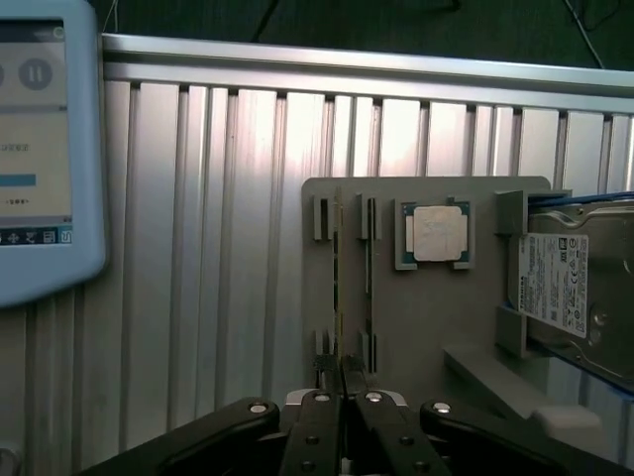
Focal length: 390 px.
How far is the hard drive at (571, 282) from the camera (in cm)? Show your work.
True span ≈ 10.5 cm
Endpoints: (571, 197), (571, 362)
Span in the image = 362 - 197 = 165 px
Depth = focal length · true span / span in the image = 390 · 10.5 / 165 = 24.8 cm
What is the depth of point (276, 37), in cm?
113.2
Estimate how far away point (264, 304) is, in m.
0.326
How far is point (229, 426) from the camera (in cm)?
9.0
